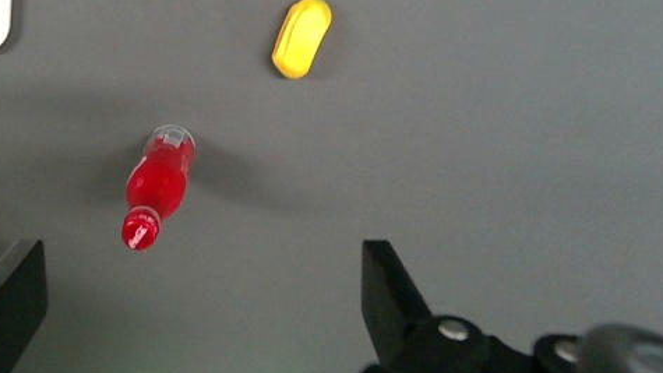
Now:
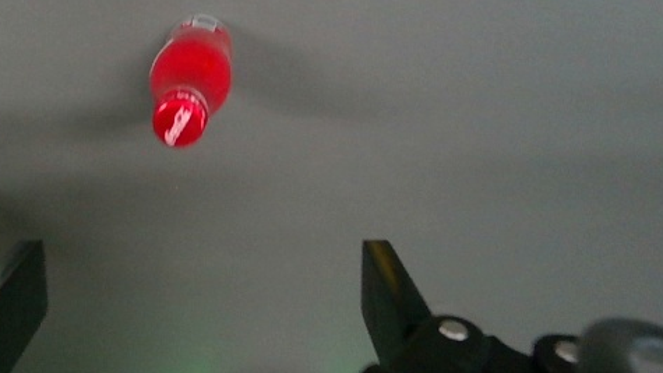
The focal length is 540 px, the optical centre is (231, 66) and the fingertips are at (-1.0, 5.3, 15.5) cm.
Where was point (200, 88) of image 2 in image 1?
[156, 208]
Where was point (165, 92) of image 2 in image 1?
[131, 211]
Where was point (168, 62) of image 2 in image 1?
[138, 181]
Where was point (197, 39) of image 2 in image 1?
[162, 161]
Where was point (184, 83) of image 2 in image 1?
[146, 204]
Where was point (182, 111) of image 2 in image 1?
[141, 228]
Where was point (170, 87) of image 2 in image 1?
[136, 207]
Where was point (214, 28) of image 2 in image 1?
[179, 143]
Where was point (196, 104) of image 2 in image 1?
[151, 222]
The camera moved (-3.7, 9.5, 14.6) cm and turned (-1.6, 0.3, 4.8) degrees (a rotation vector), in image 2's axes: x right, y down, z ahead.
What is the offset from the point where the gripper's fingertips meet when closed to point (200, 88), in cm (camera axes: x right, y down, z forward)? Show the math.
In image 1: (156, 208)
Lens distortion: small
Corrected for the turn = (156, 208) rotated by (1.6, -0.3, -4.8) degrees = (165, 198)
Parallax in y = 198 - 88 = 110 px
Pixels from centre = 198 - 66 = 132 px
Depth = (focal length * move down - pixels from centre * move ahead) / parallax = (540 * 9.5 - 132 * 14.6) / 110 = (5130 - 1927.2) / 110 = 3202.8 / 110 = 29.1 cm
Right of the camera = (x - centre x) * depth / focal length = (200 - 231) * 29.1 / 540 = -1.7 cm
Down from the camera = (y - centre y) * depth / focal length = (88 - 66) * 29.1 / 540 = 1.2 cm
From the fingertips = (right, down, depth) - fingertips = (-1.7, 1.2, 29.1) - (-1.0, 5.3, 15.5) = (-0.7, -4.1, 13.6) cm
Between the fingers? no
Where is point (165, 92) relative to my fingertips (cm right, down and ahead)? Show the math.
In image 1: (131, 211)
Lens distortion: small
Corrected for the turn = (131, 211) rotated by (1.6, -0.3, -4.8) degrees = (141, 203)
Parallax in y = 203 - 92 = 111 px
Pixels from centre = 203 - 66 = 137 px
Depth = (focal length * move down - pixels from centre * move ahead) / parallax = (540 * 9.5 - 137 * 14.6) / 111 = (5130 - 2000.2) / 111 = 3129.8 / 111 = 28.2 cm
Right of the camera = (x - centre x) * depth / focal length = (165 - 231) * 28.2 / 540 = -3.4 cm
Down from the camera = (y - centre y) * depth / focal length = (92 - 66) * 28.2 / 540 = 1.4 cm
From the fingertips = (right, down, depth) - fingertips = (-3.4, 1.4, 28.2) - (-1.0, 5.3, 15.5) = (-2.4, -3.9, 12.7) cm
Between the fingers? no
